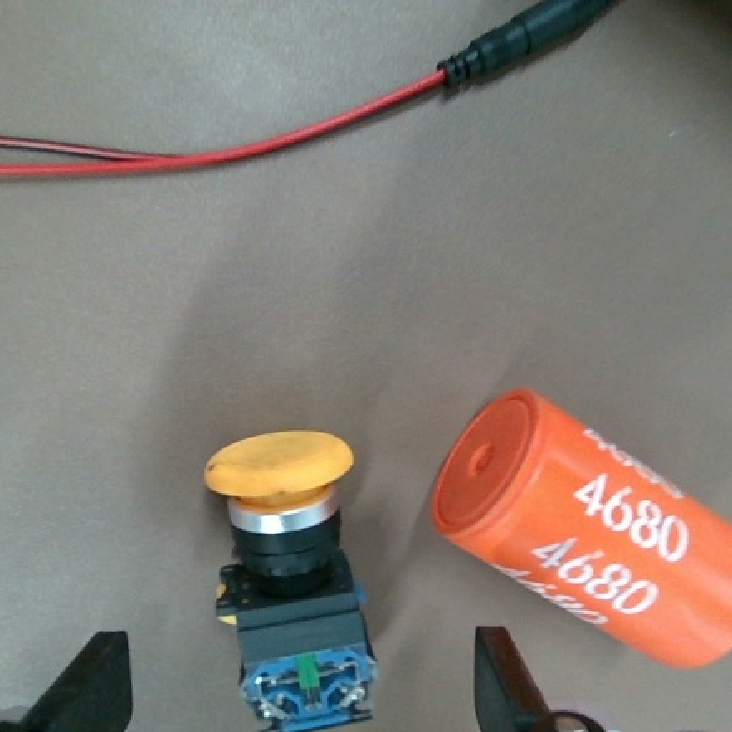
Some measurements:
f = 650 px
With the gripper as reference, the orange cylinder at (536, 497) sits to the right.
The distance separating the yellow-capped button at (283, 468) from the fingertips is 48 mm.
